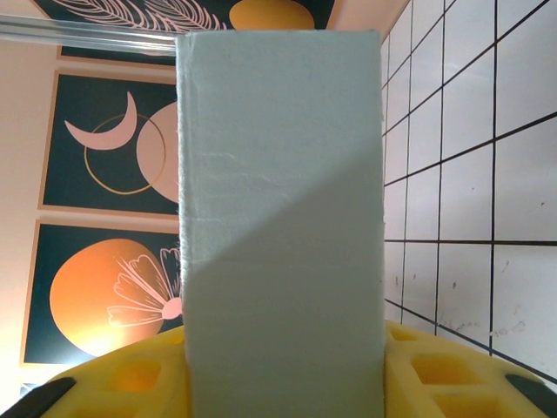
[request] Distance of the spot at (504, 70) relative to the spot at (149, 264)? In cm, please.
[reply] about 73.3 centimeters
[request] what's the real distance the spot at (58, 131) to the spot at (526, 199)
In cm, please.
[reply] about 89.8 centimeters
[request] Pick the nearer of the spot at (341, 252) and the spot at (526, 199).
[reply] the spot at (341, 252)
